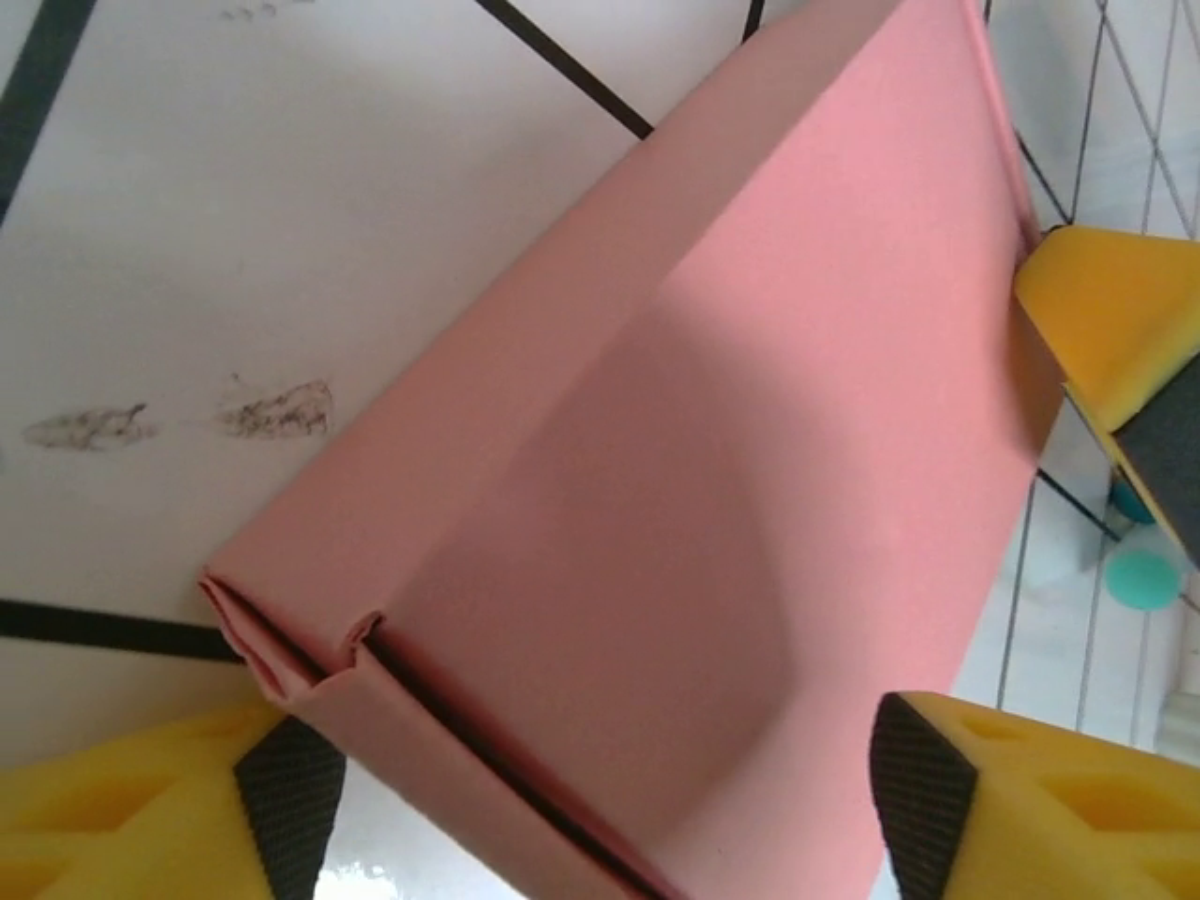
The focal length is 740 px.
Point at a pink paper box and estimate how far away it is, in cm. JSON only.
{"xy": [606, 582], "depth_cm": 8.2}
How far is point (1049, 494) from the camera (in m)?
0.287
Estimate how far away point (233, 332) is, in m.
0.091
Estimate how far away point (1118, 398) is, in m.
0.126
